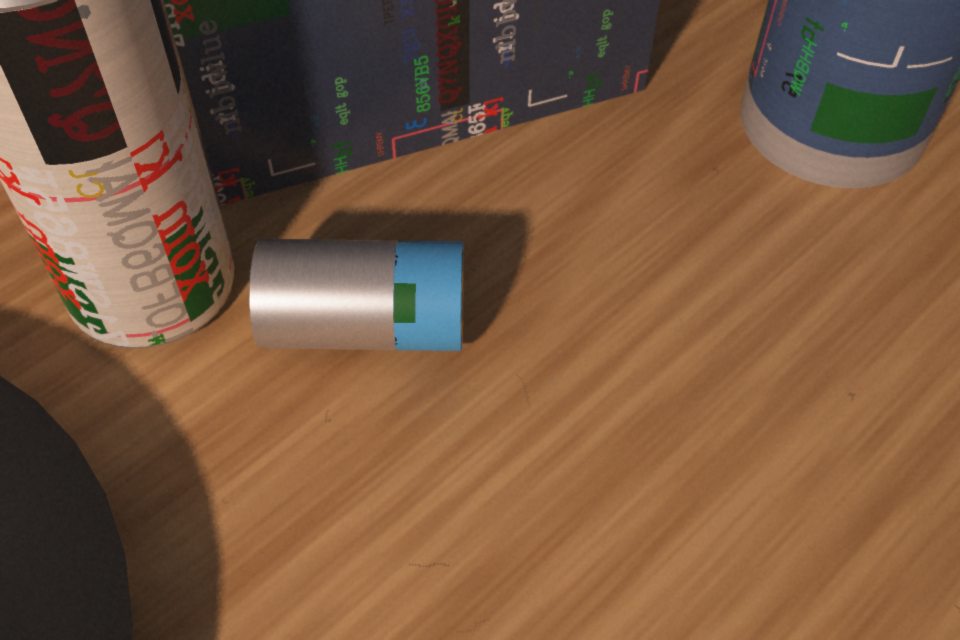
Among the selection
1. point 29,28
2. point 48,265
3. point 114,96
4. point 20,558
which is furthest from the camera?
point 48,265

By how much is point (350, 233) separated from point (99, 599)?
0.14m

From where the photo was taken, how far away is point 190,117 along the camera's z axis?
0.950 feet

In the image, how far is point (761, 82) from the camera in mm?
368

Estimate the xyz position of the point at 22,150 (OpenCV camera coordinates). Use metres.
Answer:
(-0.110, -0.041, 0.259)

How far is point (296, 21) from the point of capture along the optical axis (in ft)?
1.04

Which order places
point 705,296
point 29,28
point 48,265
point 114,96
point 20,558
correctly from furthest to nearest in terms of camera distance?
point 705,296
point 48,265
point 20,558
point 114,96
point 29,28

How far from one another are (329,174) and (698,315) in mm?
135

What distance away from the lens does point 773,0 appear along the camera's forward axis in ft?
1.15

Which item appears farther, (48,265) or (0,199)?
(0,199)

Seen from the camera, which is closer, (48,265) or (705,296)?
(48,265)

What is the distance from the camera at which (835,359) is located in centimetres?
33.1

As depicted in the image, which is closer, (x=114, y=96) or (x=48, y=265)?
(x=114, y=96)

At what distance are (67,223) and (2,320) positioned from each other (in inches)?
2.98

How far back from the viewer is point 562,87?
15.07 inches

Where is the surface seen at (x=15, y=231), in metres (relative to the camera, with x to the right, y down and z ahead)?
(-0.155, -0.030, 0.359)

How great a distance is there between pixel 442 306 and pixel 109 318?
3.85 inches

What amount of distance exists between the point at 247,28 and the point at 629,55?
5.50 inches

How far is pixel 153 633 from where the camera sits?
28.0 centimetres

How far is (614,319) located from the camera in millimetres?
340

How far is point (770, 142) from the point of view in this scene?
37.5 cm

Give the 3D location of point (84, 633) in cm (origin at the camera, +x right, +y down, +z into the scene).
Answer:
(-9.6, 7.6, 26.1)

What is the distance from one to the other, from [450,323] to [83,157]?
0.354 ft
